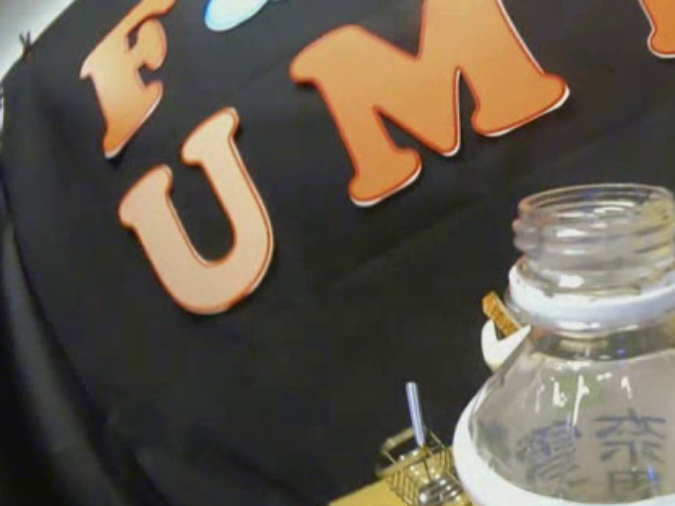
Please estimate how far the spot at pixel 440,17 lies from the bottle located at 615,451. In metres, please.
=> 0.841 m
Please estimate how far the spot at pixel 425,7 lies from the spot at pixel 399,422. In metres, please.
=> 0.748 m
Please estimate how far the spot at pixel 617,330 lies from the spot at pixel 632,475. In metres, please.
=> 0.027 m
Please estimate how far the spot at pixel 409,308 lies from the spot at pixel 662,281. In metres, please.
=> 0.731 m
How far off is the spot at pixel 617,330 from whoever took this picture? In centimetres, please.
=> 7.1 cm
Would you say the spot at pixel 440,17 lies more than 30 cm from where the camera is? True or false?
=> True
